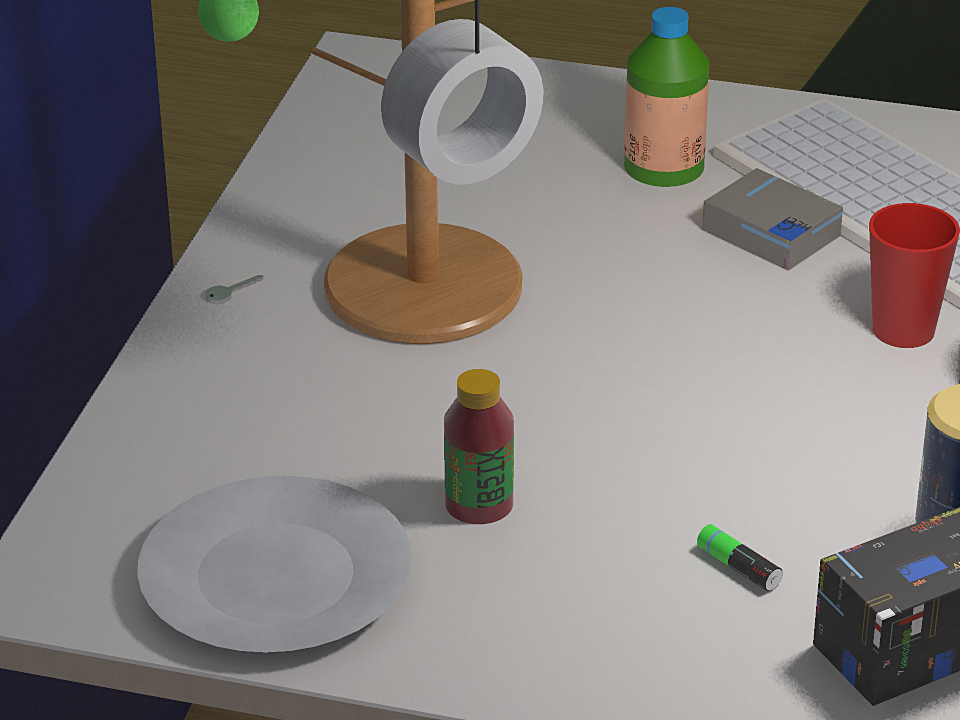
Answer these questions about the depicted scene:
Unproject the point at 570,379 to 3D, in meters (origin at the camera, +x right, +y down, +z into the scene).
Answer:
(0.069, 0.015, 2.073)

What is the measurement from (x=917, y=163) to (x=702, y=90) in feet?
0.64

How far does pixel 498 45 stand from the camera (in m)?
1.88

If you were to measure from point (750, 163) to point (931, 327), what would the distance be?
0.27 meters

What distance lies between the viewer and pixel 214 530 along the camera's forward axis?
1916mm

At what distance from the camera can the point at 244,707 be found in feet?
5.95

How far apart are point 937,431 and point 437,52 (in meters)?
0.43

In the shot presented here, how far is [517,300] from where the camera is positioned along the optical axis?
2.15m

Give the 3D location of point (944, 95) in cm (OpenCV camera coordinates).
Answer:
(54.4, -31.0, 318.6)

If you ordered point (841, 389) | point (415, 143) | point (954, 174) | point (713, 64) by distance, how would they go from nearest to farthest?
1. point (415, 143)
2. point (841, 389)
3. point (954, 174)
4. point (713, 64)

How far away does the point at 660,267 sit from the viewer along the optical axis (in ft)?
7.21

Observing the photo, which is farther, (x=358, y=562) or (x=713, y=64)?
(x=713, y=64)

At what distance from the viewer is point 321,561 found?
189.3cm

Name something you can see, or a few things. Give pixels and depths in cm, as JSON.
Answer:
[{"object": "bottle", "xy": [479, 451], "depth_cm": 189.4}, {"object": "cup", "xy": [909, 271], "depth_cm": 205.3}]

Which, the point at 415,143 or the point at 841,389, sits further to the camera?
the point at 841,389

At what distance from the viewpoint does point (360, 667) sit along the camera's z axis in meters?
1.81

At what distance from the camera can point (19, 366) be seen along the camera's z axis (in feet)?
7.81

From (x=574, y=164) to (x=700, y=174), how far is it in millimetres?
108
